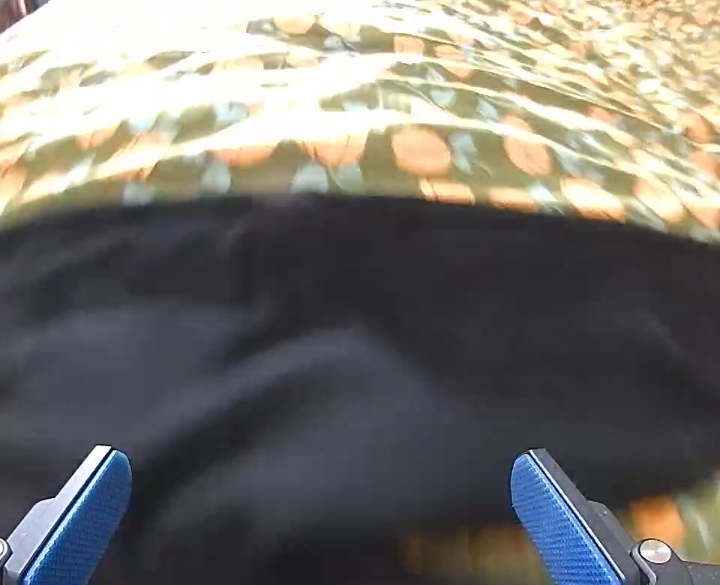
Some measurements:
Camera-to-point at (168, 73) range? 35.5 centimeters.
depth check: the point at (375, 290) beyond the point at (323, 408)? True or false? True.
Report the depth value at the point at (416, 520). 15.7 centimeters.
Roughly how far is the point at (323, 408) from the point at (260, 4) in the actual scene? 52.2 centimeters.
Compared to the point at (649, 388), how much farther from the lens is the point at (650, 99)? 31.2 centimeters.
